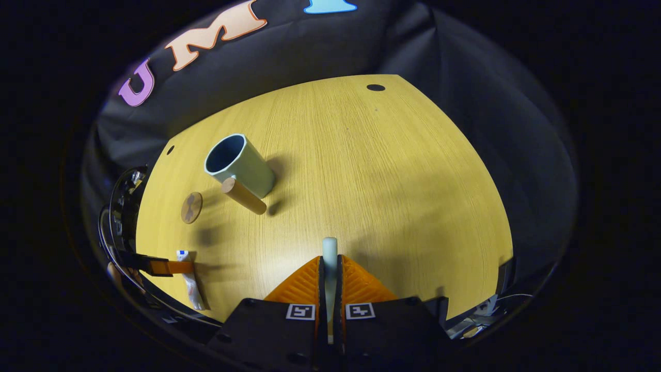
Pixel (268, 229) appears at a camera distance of 23.8 centimeters.
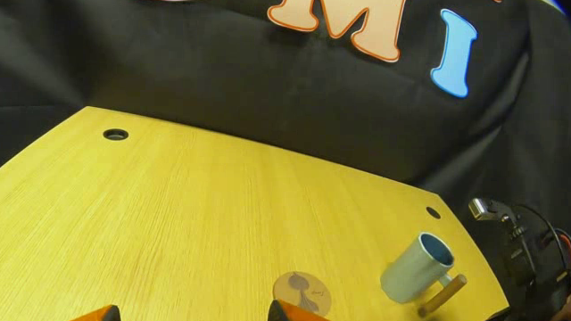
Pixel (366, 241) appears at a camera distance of 48.7 centimeters.
